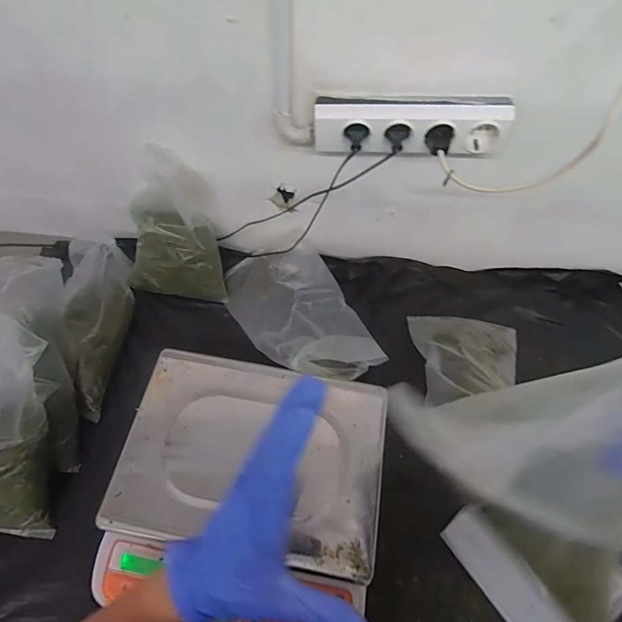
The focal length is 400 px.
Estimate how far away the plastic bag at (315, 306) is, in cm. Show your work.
Edges: (261, 257), (344, 380)
Actual size ≈ 25.1 cm
Size in the image = √((344 − 261)² + (380 − 257)²) = 148 px
Distance = focal length × actual size ÷ size in the image = 400 × 25.1 ÷ 148 = 67.8 cm
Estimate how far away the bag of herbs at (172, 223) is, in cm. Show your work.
Edges: (164, 148), (166, 295)
Actual size ≈ 23.7 cm
Size in the image = √((166 − 164)² + (295 − 148)²) = 147 px
Distance = focal length × actual size ÷ size in the image = 400 × 23.7 ÷ 147 = 64.5 cm
